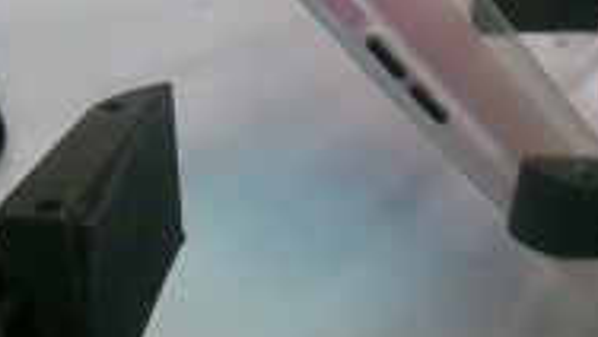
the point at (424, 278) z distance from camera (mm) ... 250
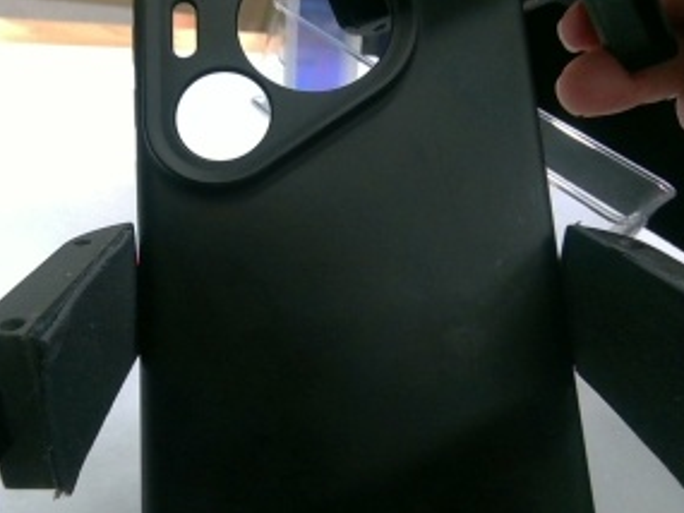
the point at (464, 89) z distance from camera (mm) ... 96
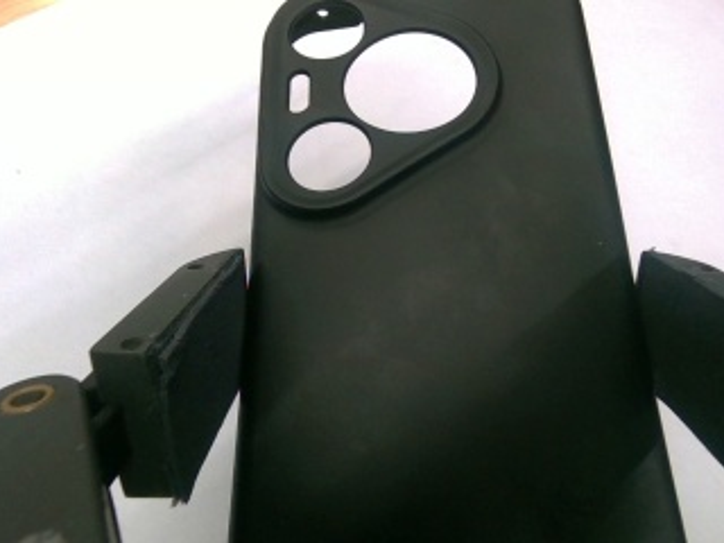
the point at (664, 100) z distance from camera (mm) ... 210
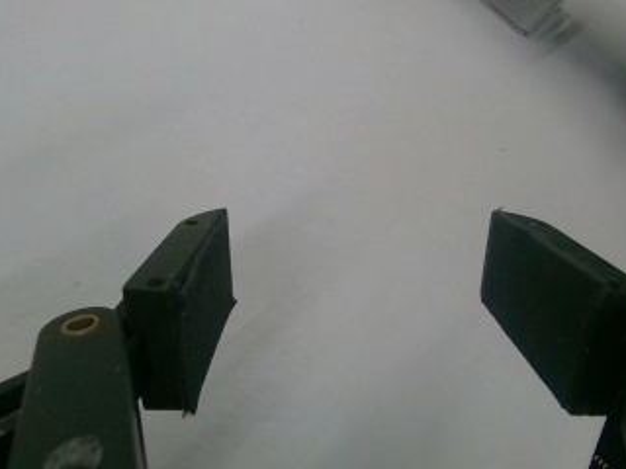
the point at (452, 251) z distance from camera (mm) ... 205
